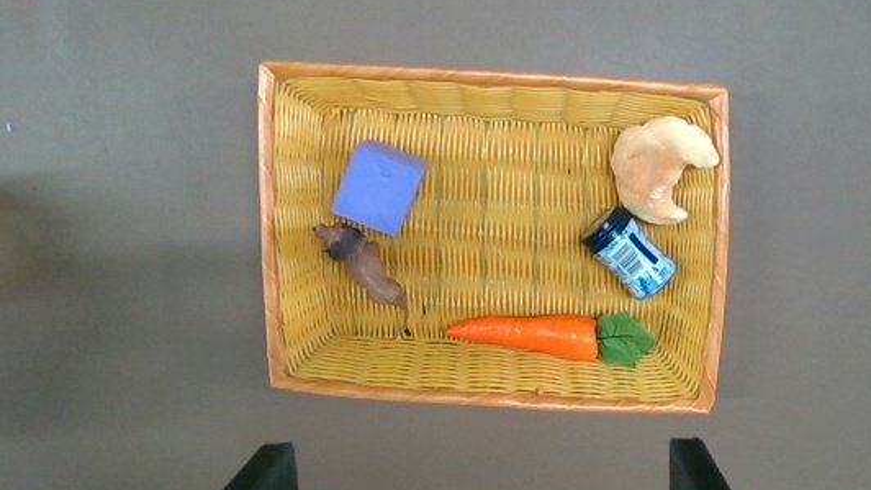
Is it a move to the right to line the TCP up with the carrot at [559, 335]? Yep.
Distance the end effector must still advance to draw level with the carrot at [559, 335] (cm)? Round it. The carrot at [559, 335]: 41 cm.
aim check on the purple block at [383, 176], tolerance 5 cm Nope.
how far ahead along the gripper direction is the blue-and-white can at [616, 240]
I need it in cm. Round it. About 40 cm, forward only.
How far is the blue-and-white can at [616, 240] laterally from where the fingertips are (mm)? Roughly 93 mm right.
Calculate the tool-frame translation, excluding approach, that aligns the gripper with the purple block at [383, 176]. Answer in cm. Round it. The gripper should go 11 cm left and 5 cm up.
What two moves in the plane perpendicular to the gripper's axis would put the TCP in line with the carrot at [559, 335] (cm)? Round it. To line the gripper up with the carrot at [559, 335] in its own frame, it should move 4 cm right and 10 cm down.
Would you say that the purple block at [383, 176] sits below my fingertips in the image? Nope.
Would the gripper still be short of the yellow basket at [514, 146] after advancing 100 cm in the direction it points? Nope.
